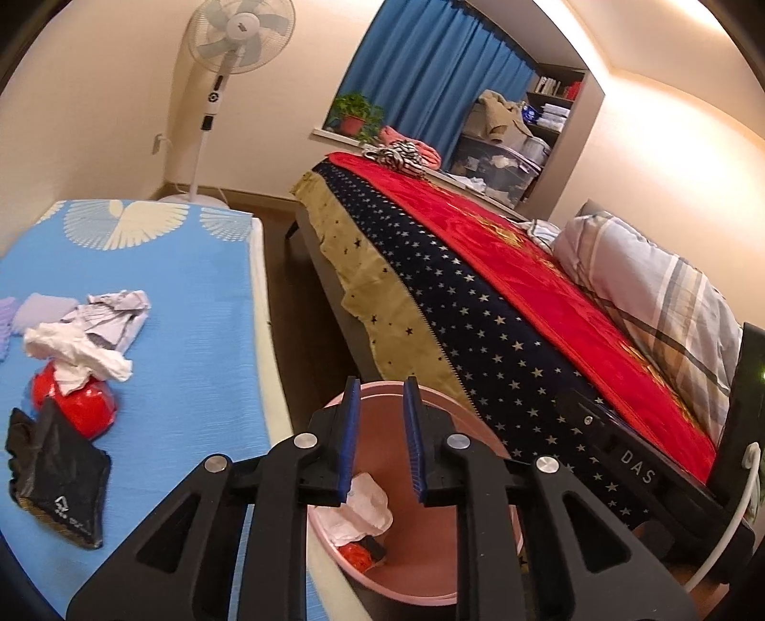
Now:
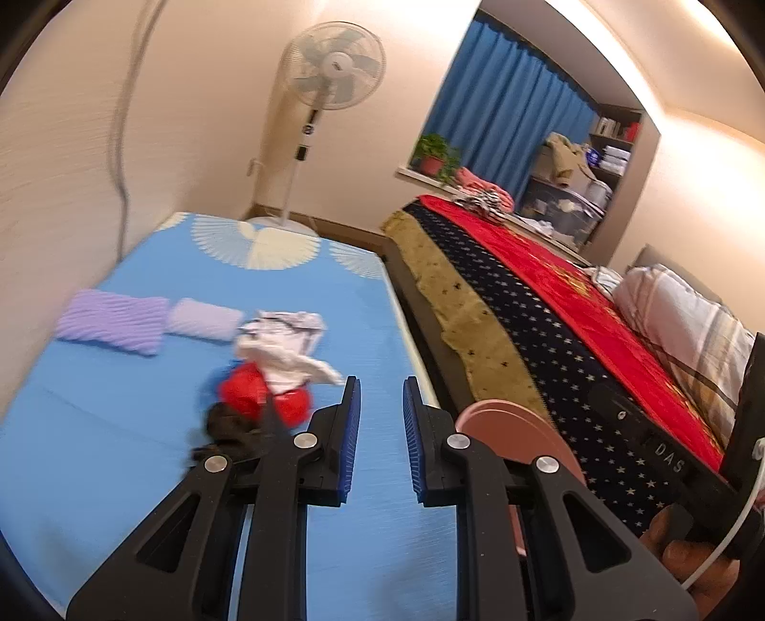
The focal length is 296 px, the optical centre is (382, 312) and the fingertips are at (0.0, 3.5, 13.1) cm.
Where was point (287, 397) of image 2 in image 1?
[77, 398]
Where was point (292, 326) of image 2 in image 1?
[114, 310]
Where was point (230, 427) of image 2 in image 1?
[20, 438]
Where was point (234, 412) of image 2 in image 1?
[24, 418]
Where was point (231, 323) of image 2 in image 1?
[59, 314]
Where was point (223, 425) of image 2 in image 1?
[13, 435]
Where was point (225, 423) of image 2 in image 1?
[16, 433]
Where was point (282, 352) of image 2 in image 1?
[60, 344]
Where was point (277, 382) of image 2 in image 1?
[64, 380]
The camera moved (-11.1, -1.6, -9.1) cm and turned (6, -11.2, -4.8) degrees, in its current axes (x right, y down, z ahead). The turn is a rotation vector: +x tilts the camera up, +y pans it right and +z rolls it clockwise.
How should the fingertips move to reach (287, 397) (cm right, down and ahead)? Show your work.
In image 1: (77, 398)
Lens distortion: too large to triangulate
Depth ≈ 23.3 cm
Right of the camera ≈ -8.0 cm
Down from the camera ≈ 7.2 cm
From the fingertips = (right, down, depth) - fingertips = (-8.0, 7.2, 23.3) - (0.0, 3.5, 13.1) = (-8.0, 3.7, 10.2) cm
Between the fingers? no
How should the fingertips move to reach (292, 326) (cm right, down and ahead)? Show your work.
In image 1: (114, 310)
Lens distortion: too large to triangulate
Depth ≈ 33.6 cm
Right of the camera ≈ -10.6 cm
Down from the camera ≈ 1.7 cm
From the fingertips = (right, down, depth) - fingertips = (-10.6, 1.7, 33.6) - (0.0, 3.5, 13.1) = (-10.6, -1.8, 20.5) cm
Between the fingers? no
